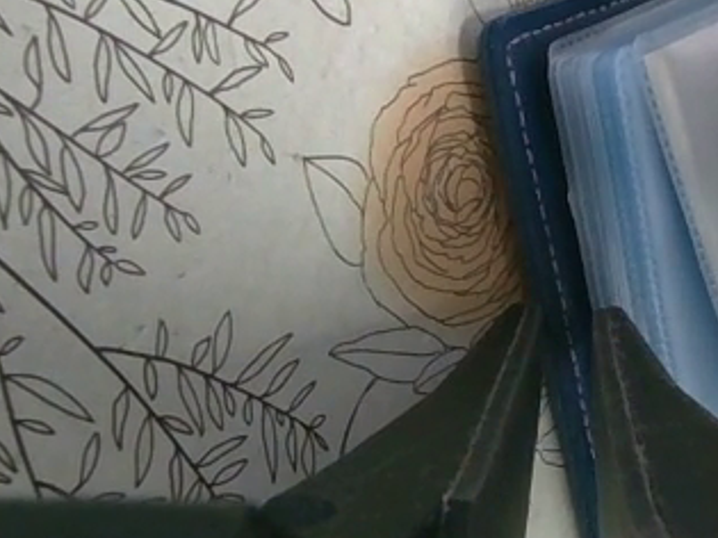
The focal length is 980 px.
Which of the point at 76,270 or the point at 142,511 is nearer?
the point at 142,511

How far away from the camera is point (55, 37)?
10.6 centimetres

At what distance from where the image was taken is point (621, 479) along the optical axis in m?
0.083

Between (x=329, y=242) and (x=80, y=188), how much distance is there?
0.104 feet

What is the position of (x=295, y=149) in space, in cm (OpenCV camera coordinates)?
(-0.7, -1.5, 12.4)

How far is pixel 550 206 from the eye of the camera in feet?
0.468

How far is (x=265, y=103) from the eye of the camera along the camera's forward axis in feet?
0.396

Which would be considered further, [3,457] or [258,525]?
[3,457]

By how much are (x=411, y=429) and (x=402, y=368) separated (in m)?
0.041

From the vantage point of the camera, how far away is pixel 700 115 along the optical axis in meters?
0.137

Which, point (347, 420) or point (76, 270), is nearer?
point (76, 270)

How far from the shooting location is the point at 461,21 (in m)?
0.138

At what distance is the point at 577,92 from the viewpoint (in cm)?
13.4

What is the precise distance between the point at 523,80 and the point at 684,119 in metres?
0.024

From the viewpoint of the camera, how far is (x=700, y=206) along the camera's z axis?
0.455 feet

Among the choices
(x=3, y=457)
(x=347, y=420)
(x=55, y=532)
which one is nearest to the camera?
(x=55, y=532)

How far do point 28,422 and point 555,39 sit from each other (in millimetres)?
84

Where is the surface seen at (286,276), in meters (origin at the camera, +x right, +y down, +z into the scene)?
(-0.008, 0.001, 0.125)

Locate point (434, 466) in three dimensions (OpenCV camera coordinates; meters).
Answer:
(0.007, 0.017, 0.088)

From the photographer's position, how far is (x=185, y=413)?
0.119 meters

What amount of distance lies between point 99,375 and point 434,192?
5.0 centimetres

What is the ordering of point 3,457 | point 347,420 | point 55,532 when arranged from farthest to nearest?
point 347,420, point 3,457, point 55,532

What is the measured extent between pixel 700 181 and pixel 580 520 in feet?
0.199
